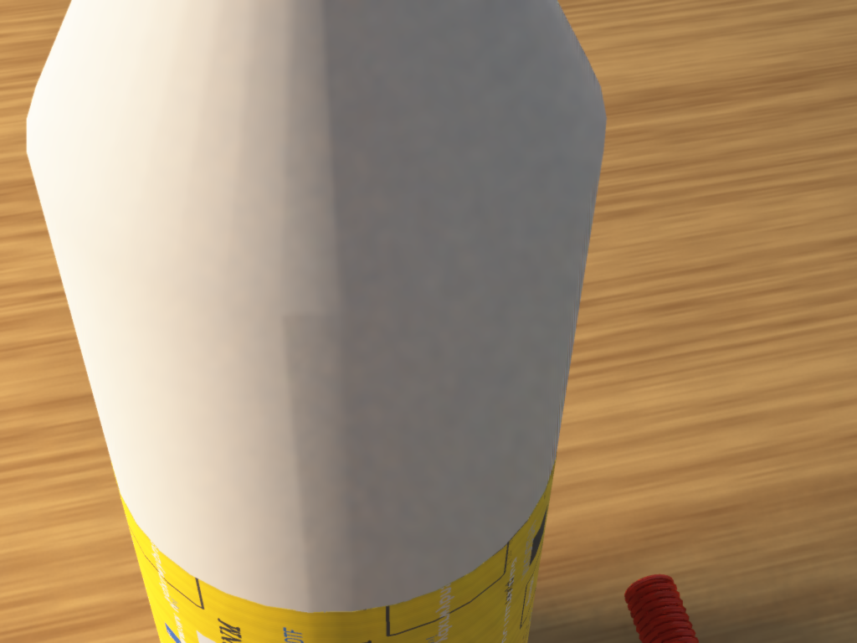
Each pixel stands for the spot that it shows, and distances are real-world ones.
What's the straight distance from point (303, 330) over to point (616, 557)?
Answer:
26.6 cm
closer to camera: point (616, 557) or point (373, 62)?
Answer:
point (373, 62)
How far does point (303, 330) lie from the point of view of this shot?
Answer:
17.3 cm
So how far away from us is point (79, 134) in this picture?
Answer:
17.6 cm
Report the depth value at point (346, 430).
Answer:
19.0 cm
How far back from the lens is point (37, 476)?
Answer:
43.3 cm
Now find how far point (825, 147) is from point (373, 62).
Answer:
43.3 cm
